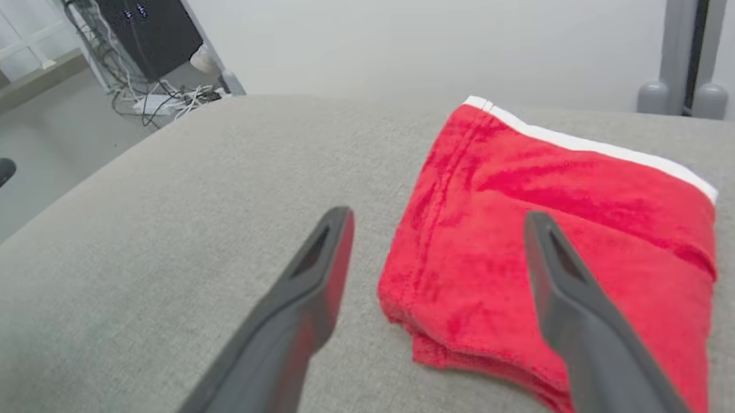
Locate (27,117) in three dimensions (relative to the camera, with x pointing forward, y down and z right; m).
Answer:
(2.788, -0.517, -1.942)

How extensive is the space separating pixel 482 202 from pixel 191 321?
8.16 inches

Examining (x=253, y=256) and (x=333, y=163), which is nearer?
(x=253, y=256)

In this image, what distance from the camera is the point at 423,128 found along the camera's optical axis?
405mm

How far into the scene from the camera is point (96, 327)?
340 millimetres

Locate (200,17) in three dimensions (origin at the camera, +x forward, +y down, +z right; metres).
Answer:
(1.074, -0.443, -0.384)

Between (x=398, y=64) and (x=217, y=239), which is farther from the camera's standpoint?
(x=398, y=64)

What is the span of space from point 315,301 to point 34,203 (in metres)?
2.226

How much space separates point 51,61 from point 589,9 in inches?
128.41

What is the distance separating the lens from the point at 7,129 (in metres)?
2.734

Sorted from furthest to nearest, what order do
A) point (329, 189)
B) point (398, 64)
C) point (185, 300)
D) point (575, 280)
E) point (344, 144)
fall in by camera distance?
point (398, 64)
point (344, 144)
point (329, 189)
point (185, 300)
point (575, 280)

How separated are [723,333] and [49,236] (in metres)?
0.562

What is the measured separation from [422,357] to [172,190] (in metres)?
0.343

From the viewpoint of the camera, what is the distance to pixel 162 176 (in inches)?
19.38

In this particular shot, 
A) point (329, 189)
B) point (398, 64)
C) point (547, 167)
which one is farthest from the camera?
point (398, 64)

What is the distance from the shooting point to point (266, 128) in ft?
1.684

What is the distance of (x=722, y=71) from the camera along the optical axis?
18.85 inches

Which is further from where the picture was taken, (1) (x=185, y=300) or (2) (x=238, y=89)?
(2) (x=238, y=89)

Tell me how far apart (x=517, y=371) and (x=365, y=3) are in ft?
2.340

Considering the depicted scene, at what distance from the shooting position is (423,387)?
0.211m

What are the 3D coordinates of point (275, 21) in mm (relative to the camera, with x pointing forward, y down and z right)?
(925, -381, -186)

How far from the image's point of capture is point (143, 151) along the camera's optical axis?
58.0 centimetres

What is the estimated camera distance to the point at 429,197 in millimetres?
226
